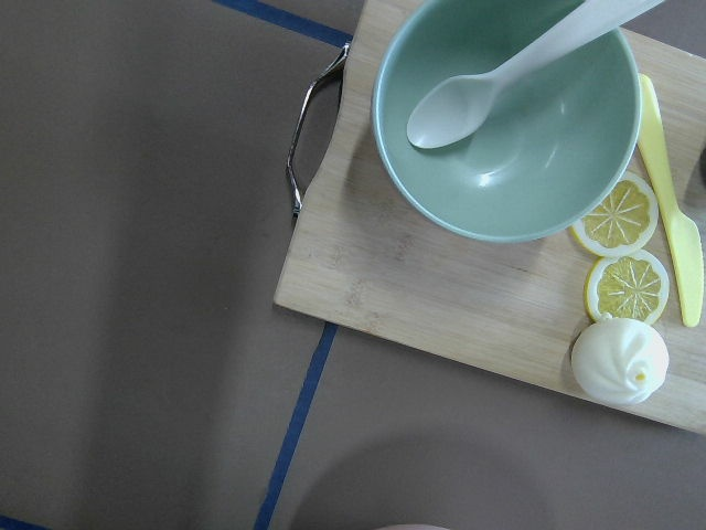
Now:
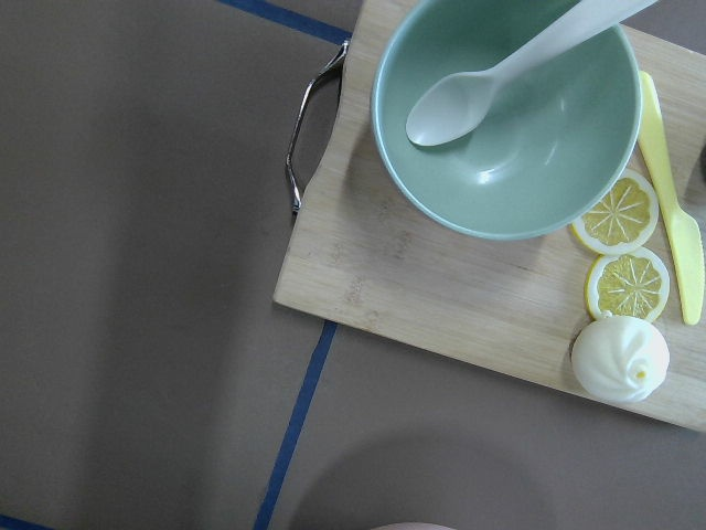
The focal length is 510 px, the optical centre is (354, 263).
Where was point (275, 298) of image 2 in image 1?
[275, 300]
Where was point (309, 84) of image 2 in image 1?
[310, 86]
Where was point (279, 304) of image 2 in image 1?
[280, 305]
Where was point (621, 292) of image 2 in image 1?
[621, 294]
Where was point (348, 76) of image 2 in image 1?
[348, 79]
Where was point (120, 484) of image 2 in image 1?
[120, 485]
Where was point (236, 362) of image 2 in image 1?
[237, 364]
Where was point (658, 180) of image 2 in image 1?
[657, 183]
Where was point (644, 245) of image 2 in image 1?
[644, 247]
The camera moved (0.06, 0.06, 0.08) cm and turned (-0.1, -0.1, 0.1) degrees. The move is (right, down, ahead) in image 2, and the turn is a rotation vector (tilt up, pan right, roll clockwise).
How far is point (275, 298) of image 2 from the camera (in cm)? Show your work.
Match in image 1: (275, 300)
Lens distortion: small
Without the rotation = (275, 300) rotated by (0.1, 0.1, -0.1) degrees = (276, 299)
Disparity in x = 276 - 275 = 1 px, too small to triangulate
Depth ≈ 33.6 cm
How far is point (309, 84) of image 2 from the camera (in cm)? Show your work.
Match in image 1: (310, 86)
Lens distortion: small
Without the rotation = (310, 86) rotated by (0.1, 0.1, -0.1) degrees = (311, 85)
Disparity in x = 311 - 309 = 2 px, too small to triangulate
Depth ≈ 32.8 cm
